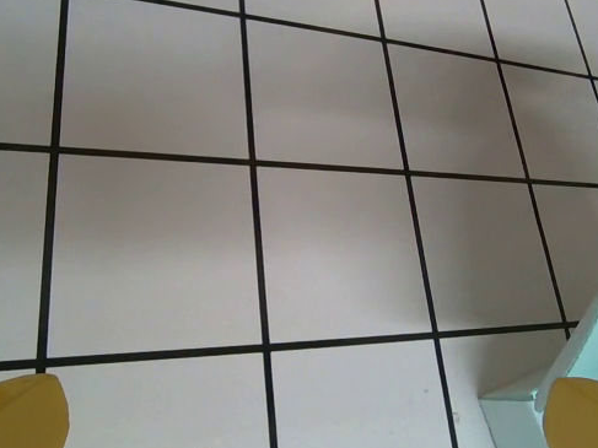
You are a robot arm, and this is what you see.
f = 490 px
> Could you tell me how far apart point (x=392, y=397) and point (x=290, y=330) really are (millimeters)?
65 millimeters
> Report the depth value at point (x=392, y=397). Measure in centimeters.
25.4 centimeters
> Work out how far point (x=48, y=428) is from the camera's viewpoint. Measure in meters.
0.089 meters
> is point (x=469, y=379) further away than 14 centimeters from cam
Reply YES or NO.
YES
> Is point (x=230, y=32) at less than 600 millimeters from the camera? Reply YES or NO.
YES
